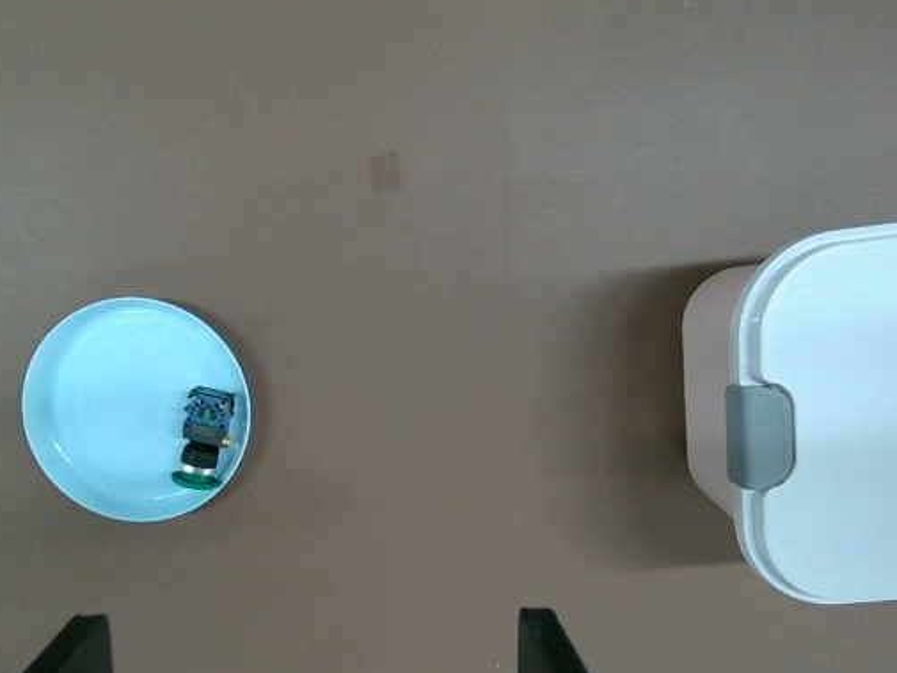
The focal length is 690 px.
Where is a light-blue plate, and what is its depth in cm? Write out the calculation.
Position in the image: (111, 377)
Opposite edges: (22, 409), (249, 409)
Apparent span = 249 - 22 = 227 px
Physical span ≈ 18.2 cm
Depth = focal length * physical span / apparent span = 690 * 18.2 / 227 = 55.3 cm
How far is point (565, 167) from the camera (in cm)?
54.3
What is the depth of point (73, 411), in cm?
56.8
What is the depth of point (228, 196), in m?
0.547
